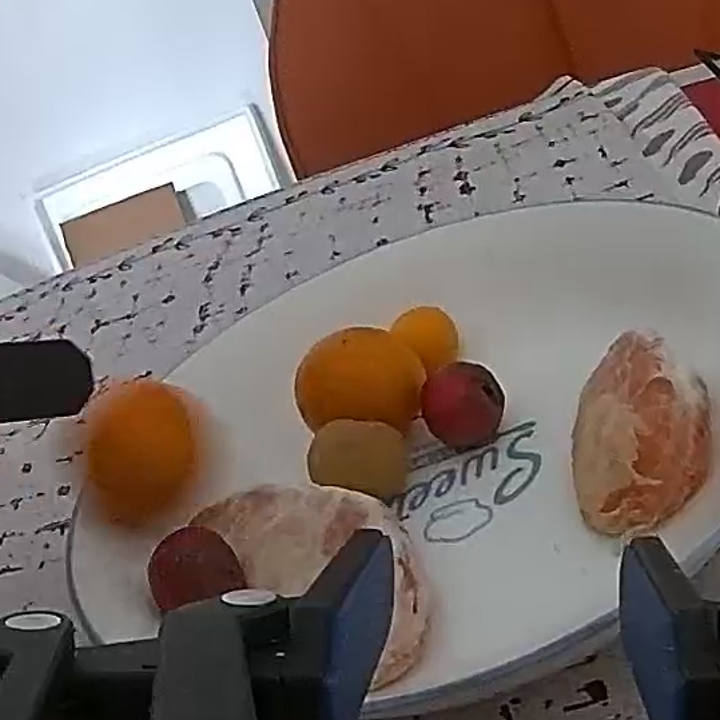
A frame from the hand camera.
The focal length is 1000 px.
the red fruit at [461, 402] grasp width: 2.3 centimeters
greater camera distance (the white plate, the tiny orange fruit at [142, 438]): The white plate
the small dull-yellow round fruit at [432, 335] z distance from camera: 30.2 centimeters
